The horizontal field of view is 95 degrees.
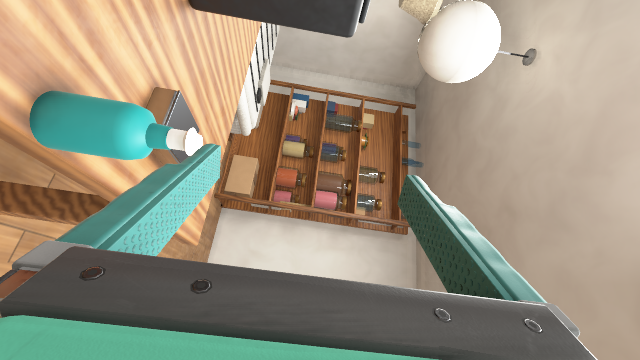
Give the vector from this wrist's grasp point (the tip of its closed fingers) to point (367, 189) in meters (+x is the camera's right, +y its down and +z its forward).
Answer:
(0.712, 0.144, 4.177)

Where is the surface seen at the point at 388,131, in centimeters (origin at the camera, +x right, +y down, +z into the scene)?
(112.2, -79.4, 482.5)

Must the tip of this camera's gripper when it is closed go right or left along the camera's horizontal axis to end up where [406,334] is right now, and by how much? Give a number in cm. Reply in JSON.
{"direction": "right", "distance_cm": 2.4}

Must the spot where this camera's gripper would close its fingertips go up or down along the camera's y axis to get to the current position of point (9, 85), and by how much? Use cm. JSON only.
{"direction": "up", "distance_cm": 10.5}

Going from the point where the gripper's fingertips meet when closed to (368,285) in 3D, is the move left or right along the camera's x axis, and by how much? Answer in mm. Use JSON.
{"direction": "right", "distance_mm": 18}

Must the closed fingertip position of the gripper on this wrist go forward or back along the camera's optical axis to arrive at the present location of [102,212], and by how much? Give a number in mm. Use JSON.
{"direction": "back", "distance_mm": 102}

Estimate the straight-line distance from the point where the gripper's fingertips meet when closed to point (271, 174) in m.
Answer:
4.164

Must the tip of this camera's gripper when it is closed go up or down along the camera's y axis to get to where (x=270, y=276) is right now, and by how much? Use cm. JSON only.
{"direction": "down", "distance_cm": 2.8}

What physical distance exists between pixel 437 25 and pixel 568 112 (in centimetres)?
114.1

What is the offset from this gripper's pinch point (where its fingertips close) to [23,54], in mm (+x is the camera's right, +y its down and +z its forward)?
(-345, -145, 139)

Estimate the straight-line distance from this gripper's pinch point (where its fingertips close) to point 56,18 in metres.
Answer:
0.432

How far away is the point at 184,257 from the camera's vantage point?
3073 millimetres

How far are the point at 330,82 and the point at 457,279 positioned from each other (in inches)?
216.73

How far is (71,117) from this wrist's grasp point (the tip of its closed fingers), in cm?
35.5

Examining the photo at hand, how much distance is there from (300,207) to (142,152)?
11.284ft

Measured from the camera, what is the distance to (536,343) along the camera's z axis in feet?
0.228

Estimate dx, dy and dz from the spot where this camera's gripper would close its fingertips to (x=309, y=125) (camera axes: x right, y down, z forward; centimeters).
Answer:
(-16.3, -86.7, 449.6)

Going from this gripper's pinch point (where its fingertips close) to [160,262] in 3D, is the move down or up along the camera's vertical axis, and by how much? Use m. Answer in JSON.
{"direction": "down", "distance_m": 0.023}

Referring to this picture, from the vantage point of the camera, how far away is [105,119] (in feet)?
1.222

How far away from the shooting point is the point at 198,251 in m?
3.496
